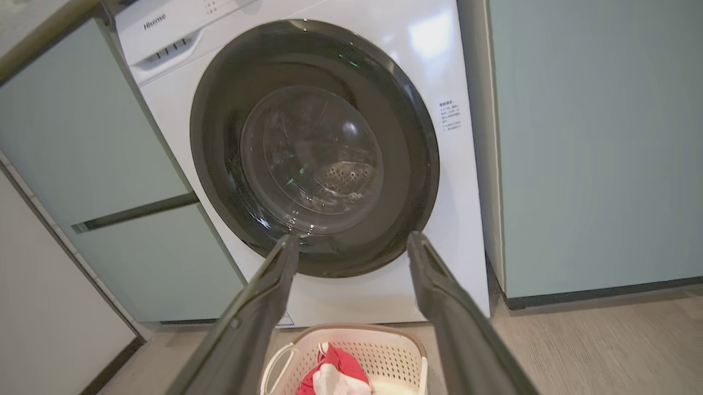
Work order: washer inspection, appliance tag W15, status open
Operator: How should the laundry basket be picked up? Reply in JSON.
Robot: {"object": "laundry basket", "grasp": "grip the rim or handle", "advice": "lift slowly and keep it level so the contents stay inside"}
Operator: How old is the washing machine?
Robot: Can't tell from the photo.
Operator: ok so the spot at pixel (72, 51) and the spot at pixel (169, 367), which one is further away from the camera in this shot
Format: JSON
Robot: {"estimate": "spot at pixel (169, 367)"}
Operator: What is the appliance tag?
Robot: The appliance tag is W15.
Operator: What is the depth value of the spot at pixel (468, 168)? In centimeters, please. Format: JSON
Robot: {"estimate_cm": 47.5}
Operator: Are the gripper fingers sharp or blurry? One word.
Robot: Blurry
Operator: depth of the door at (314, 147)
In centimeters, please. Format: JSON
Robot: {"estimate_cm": 54.4}
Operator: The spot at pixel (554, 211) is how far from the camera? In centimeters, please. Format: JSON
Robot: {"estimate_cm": 49.1}
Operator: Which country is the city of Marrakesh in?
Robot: Marrakesh is in Morocco.
